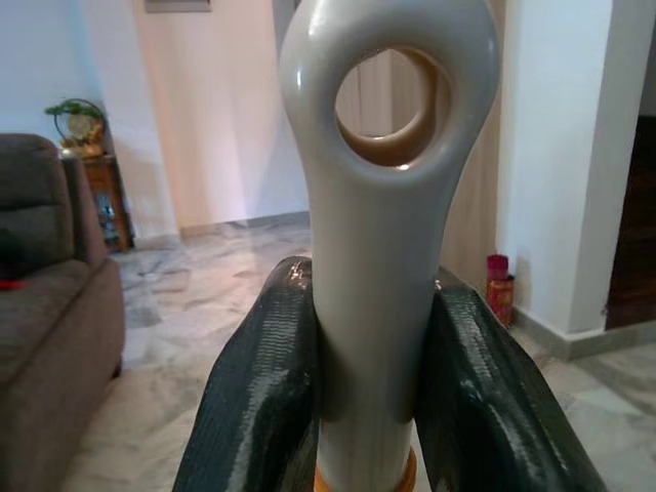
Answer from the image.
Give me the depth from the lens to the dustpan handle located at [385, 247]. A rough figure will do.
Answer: about 6 cm
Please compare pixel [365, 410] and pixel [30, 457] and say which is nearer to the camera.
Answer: pixel [365, 410]
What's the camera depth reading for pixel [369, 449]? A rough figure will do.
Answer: about 8 cm
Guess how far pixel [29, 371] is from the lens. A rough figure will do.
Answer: about 88 cm
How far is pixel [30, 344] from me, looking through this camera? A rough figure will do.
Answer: about 89 cm
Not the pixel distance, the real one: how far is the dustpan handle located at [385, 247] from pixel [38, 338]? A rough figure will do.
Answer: about 110 cm
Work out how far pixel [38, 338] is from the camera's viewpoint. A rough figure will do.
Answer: about 92 cm
